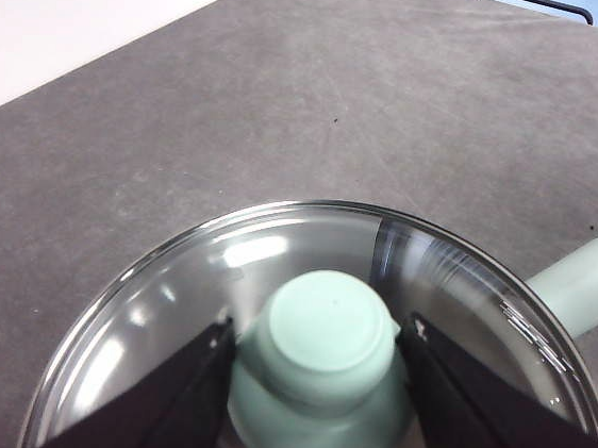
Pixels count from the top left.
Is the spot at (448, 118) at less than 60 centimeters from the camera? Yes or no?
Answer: Yes
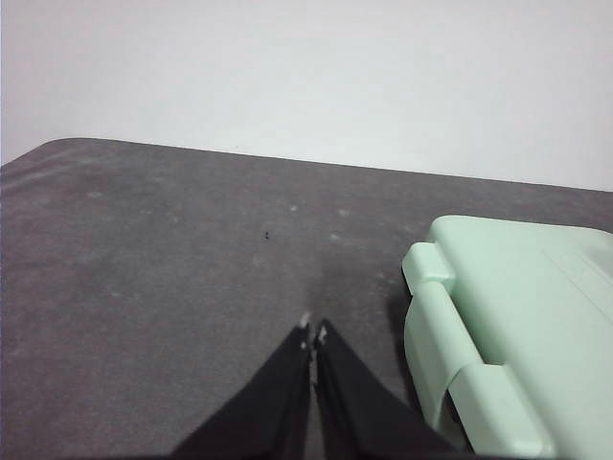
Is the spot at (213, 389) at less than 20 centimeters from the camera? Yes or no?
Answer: No
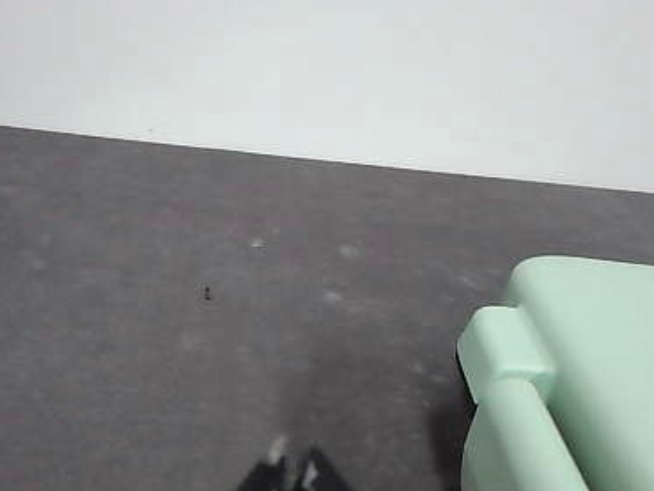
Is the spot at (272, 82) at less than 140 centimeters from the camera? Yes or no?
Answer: Yes
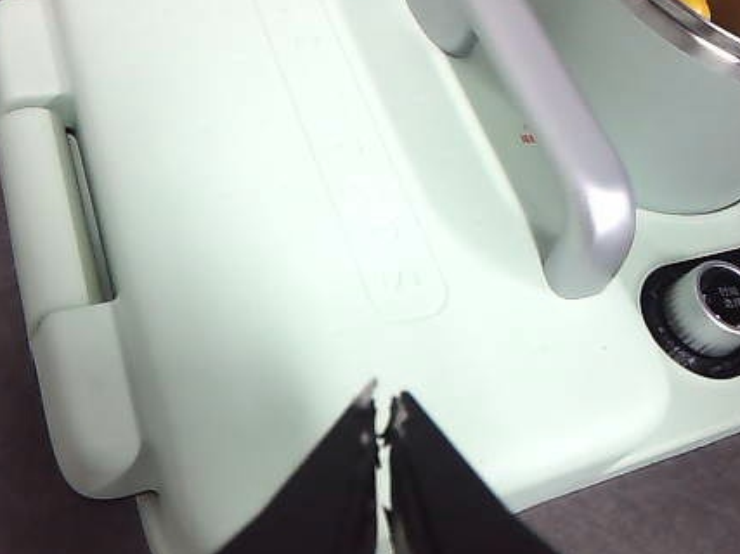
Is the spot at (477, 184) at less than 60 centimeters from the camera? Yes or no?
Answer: Yes
